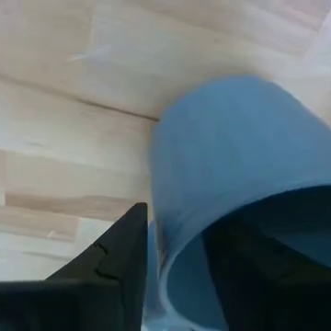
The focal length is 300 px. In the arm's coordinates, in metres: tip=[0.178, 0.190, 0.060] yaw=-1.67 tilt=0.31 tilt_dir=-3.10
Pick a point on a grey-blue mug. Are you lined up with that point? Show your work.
Grey-blue mug: at (265, 184)
Going straight down, the gripper lands at: (169, 132)
Offset right in the image: about 0.021 m
Offset up in the image: about 0.025 m, ignoring height (the point only appears below the landing spot because of the viewpoint)
Image right, in the arm's axes = (cos(yaw), sin(yaw)) = (cos(-1.67), sin(-1.67)) = (-0.099, -0.995)
Image up, in the arm's axes = (-sin(yaw), cos(yaw)) = (0.995, -0.099)
Move = offset right * image right + offset up * image up = 0.021 * (-0.099, -0.995) + 0.025 * (0.995, -0.099) = (0.023, -0.023) m
New position = tip + move = (0.178, 0.190) + (0.023, -0.023) = (0.201, 0.167) m
Distance to move = sqrt(0.023^2 + (-0.023)^2) = 0.033 m
Lined up (within 0.02 m)? 0.033 >= 0.02, so no
